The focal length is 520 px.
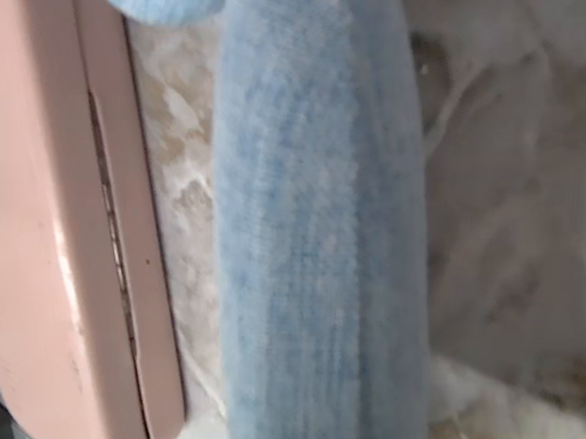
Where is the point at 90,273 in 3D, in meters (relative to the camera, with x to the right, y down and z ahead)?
(-0.053, 0.013, 0.145)

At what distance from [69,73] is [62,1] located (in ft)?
0.050

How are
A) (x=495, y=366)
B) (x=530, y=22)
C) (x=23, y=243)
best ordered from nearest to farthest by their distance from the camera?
(x=530, y=22)
(x=495, y=366)
(x=23, y=243)

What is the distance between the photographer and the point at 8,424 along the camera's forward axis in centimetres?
29.3

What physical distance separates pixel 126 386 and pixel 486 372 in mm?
105

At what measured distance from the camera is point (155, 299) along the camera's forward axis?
0.544 ft

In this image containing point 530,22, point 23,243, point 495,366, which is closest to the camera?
point 530,22

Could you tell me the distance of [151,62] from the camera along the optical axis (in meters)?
0.142

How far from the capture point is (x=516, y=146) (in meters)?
0.093

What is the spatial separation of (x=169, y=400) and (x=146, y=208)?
62mm

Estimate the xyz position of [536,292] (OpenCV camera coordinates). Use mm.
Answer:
(48, 13, 100)

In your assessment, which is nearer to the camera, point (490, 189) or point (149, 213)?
point (490, 189)

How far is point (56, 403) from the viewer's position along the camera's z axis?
169mm

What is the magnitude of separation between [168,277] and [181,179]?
0.034 meters

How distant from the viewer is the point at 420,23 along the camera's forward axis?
9.5cm

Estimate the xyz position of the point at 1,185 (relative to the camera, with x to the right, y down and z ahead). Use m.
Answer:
(-0.075, -0.009, 0.144)

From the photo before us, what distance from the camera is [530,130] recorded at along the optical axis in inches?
3.54

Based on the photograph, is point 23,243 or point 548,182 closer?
point 548,182

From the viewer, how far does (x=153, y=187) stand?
0.520 ft

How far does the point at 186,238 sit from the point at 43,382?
0.207ft

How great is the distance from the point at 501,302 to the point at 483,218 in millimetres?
17

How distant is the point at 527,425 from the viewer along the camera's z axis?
11.0 cm
